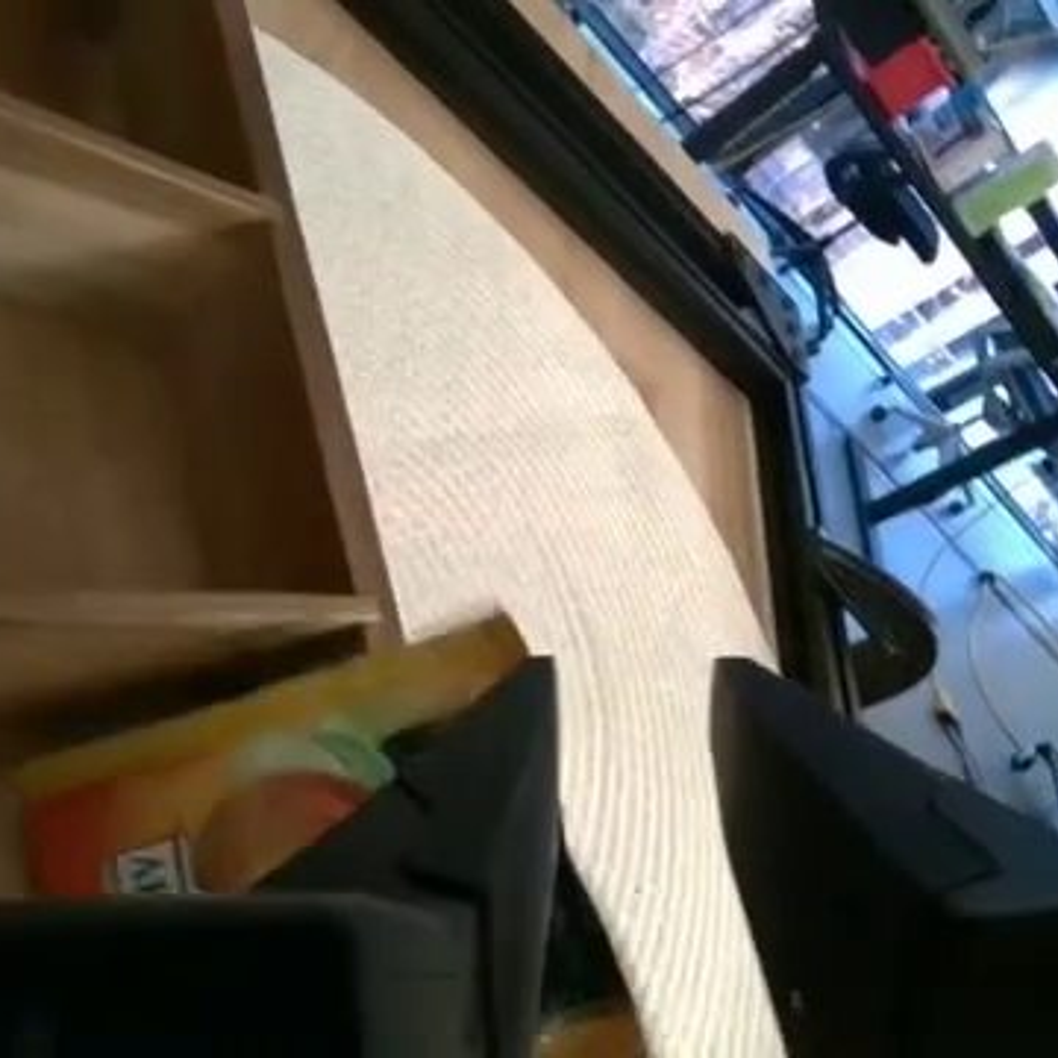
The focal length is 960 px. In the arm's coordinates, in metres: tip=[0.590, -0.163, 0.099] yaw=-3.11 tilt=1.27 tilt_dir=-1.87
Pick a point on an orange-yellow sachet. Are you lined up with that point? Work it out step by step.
Orange-yellow sachet: at (263, 777)
Where the gripper would land, going straight down: (196, 921)
Offset right in the image ≈ -0.017 m (measured in the arm's xy plane; from this camera angle, the point appears right of the landing spot)
Offset up in the image ≈ 0.004 m
Image right, in the arm's axes = (cos(yaw), sin(yaw)) = (cos(-3.11), sin(-3.11)) = (-1.000, -0.032)
Image up, in the arm's axes = (-sin(yaw), cos(yaw)) = (0.032, -1.000)
Move = offset right × image right + offset up × image up = -0.017 × (-1.000, -0.032) + 0.004 × (0.032, -1.000) = (0.017, -0.003) m
New position = tip + move = (0.590, -0.163) + (0.017, -0.003) = (0.607, -0.166) m
Length of the move = √(0.017² + (-0.003)²) = 0.017 m
Lined up (within 0.02 m)? 0.017 < 0.02, so yes
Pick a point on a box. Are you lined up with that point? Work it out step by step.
Box: at (45, 354)
Where the gripper would land, going straight down: (196, 921)
Offset right in the image ≈ -0.065 m
Offset up in the image ≈ 0.077 m
Image right, in the arm's axes = (cos(yaw), sin(yaw)) = (cos(-3.11), sin(-3.11)) = (-1.000, -0.032)
Image up, in the arm's axes = (-sin(yaw), cos(yaw)) = (0.032, -1.000)
Move = offset right × image right + offset up × image up = -0.065 × (-1.000, -0.032) + 0.077 × (0.032, -1.000) = (0.067, -0.075) m
New position = tip + move = (0.590, -0.163) + (0.067, -0.075) = (0.657, -0.238) m
Length of the move = √(0.067² + (-0.075)²) = 0.101 m
Lined up (within 0.02 m)? 0.101 ≥ 0.02, so no
